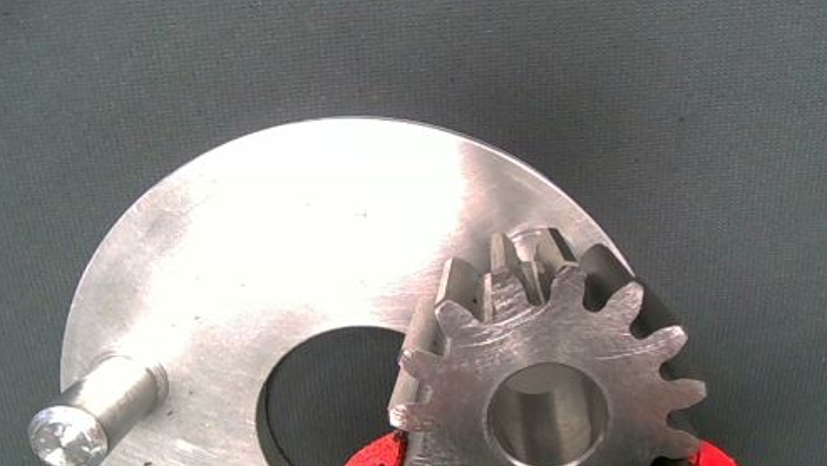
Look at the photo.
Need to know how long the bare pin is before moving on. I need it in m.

0.026 m

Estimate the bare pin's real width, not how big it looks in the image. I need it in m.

0.013 m

